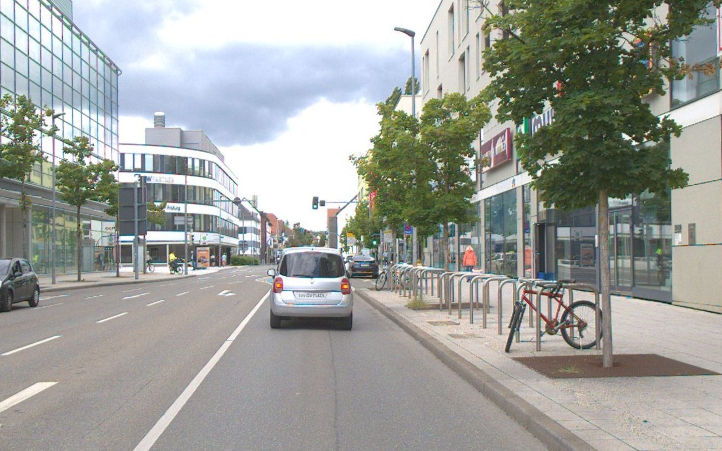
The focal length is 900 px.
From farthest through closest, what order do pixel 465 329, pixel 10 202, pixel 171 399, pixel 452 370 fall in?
pixel 10 202
pixel 465 329
pixel 452 370
pixel 171 399

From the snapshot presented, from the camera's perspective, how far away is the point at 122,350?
1388 cm

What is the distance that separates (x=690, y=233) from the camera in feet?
65.5

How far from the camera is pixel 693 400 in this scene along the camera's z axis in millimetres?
8744

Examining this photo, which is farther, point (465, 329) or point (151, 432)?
point (465, 329)

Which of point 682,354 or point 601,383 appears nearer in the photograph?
point 601,383

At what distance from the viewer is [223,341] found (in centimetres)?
1532

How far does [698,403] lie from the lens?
28.6ft

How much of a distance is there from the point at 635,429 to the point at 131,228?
49.2 meters

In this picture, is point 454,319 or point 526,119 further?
point 454,319

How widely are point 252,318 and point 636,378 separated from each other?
12001 mm

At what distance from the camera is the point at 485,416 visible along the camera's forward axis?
8.68m

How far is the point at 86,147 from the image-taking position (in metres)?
48.6

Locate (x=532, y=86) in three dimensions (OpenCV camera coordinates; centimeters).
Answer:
(216, -167, 1147)

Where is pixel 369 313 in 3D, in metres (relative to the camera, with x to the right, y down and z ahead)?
(0.21, 2.17, 23.13)

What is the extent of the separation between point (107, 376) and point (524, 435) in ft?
18.1

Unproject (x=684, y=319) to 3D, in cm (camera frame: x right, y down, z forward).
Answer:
(611, 171, 1726)

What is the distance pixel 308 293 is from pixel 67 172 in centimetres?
3357

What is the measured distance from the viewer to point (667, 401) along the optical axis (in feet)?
29.2

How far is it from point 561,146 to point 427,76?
55.0 meters

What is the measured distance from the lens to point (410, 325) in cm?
1793

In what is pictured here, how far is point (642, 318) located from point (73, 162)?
36935 mm

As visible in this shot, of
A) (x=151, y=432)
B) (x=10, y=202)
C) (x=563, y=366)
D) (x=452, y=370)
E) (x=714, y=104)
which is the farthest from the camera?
(x=10, y=202)
